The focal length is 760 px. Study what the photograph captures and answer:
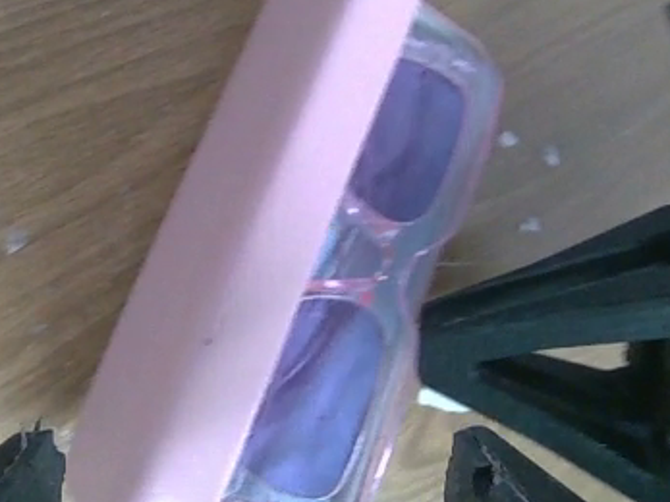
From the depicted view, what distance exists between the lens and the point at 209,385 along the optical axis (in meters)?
0.120

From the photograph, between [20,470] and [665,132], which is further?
[665,132]

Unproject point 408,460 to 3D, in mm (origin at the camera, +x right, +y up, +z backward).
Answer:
(22, -65, -245)

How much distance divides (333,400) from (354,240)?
0.043m

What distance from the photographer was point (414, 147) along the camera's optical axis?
215 millimetres

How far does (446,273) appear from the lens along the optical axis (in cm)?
25.5

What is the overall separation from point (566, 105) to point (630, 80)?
3.9 centimetres

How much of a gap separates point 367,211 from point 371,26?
0.074 metres

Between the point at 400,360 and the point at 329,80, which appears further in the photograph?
the point at 400,360

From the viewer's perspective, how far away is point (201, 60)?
0.210 meters

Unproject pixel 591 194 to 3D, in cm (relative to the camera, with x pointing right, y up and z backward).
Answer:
(9.5, 2.2, -29.4)

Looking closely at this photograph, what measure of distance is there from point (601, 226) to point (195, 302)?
21.0 cm

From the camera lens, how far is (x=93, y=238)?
0.192 metres

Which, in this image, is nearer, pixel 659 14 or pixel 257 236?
pixel 257 236

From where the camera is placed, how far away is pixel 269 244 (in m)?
0.126

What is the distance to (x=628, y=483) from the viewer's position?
192 mm

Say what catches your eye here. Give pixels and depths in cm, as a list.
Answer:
- pink case (271,180): 12.8 cm

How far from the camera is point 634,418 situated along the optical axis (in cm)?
20.5
